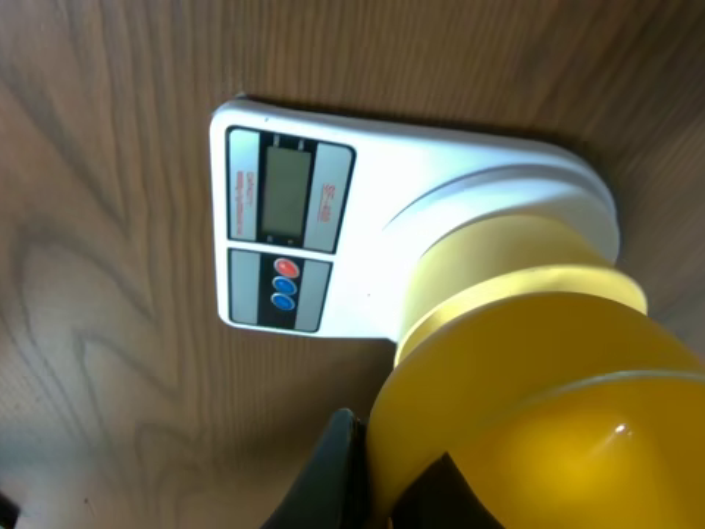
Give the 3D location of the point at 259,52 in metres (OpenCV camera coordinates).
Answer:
(-0.037, -0.085, 0.192)

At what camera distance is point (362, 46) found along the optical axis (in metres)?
0.193

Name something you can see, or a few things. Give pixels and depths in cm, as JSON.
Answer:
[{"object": "pale-yellow bowl", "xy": [503, 256], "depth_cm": 19.1}, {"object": "white scale", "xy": [290, 221], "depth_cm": 23.6}, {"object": "bright yellow scoop", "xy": [576, 412], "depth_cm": 9.9}]

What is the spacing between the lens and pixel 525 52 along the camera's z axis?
7.85 inches

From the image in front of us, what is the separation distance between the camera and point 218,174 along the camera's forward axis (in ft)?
0.717

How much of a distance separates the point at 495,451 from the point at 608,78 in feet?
0.617

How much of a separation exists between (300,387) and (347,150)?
24.7 centimetres

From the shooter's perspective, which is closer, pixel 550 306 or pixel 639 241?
pixel 550 306

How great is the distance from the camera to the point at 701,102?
22.4 cm

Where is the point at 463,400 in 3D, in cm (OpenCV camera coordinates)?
(1.6, 2.0, 7.0)

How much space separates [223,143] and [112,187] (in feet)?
0.225

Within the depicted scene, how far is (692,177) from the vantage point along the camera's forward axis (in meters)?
0.261

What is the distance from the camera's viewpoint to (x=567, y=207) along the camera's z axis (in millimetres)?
220

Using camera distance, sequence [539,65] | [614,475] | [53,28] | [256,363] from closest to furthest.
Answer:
[614,475]
[53,28]
[539,65]
[256,363]

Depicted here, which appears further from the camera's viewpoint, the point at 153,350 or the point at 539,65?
the point at 153,350

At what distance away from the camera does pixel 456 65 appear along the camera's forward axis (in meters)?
0.202

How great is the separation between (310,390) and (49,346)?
0.192 meters

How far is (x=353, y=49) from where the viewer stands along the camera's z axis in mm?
193
